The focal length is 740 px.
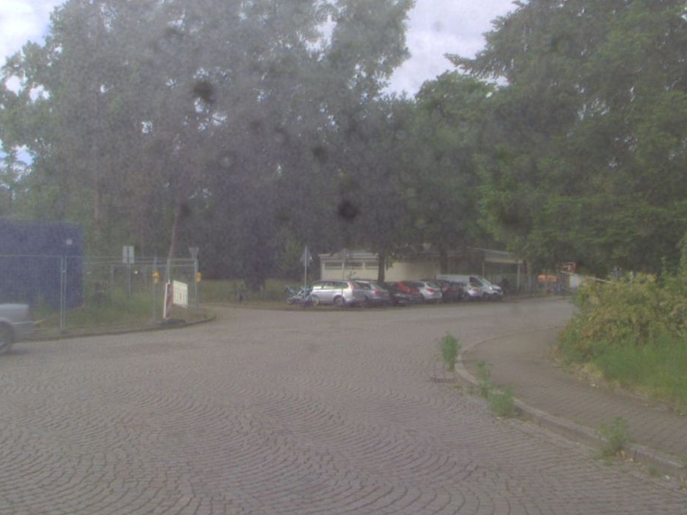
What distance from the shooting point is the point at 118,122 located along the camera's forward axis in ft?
144

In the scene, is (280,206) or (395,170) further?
(395,170)

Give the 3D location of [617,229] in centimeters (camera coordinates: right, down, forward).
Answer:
(559, -54, 1567)

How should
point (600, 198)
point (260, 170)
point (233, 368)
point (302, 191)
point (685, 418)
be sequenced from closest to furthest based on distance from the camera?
point (685, 418) → point (233, 368) → point (600, 198) → point (260, 170) → point (302, 191)

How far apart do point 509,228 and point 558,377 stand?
20.4 feet

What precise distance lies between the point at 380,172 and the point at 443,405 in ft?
136

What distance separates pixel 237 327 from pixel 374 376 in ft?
34.0

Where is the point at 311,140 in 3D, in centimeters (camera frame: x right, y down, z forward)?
(-183, -621, 4072)

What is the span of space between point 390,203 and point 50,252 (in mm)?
34444

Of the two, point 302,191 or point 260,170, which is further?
point 302,191

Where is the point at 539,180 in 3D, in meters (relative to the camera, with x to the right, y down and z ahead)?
(4.61, -1.76, 17.98)

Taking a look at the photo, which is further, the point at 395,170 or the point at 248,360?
the point at 395,170

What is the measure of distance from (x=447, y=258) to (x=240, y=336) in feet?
148

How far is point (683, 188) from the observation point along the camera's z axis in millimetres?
19336

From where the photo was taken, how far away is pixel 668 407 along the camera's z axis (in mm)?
9087

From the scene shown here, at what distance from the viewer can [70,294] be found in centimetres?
2275

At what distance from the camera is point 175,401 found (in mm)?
9098

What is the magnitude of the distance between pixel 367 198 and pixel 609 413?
42.7 m

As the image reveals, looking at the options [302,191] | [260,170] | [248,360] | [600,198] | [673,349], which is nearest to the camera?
[673,349]

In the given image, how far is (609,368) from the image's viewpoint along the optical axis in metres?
10.7

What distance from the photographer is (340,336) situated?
19.7 metres

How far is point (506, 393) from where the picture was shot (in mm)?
9183

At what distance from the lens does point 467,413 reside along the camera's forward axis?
9341 mm
